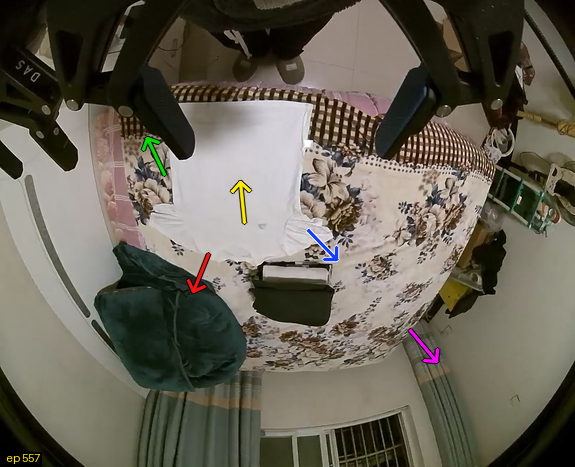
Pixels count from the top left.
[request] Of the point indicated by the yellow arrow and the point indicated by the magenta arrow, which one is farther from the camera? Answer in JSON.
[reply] {"result": "point indicated by the magenta arrow"}
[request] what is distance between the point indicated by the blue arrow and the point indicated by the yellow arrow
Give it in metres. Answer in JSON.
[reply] {"result_m": 0.51}
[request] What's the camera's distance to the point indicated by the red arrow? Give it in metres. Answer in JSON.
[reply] {"result_m": 0.93}
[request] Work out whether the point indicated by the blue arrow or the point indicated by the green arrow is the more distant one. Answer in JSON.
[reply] {"result": "point indicated by the blue arrow"}
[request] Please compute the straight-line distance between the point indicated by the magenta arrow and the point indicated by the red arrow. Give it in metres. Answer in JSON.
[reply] {"result_m": 2.37}
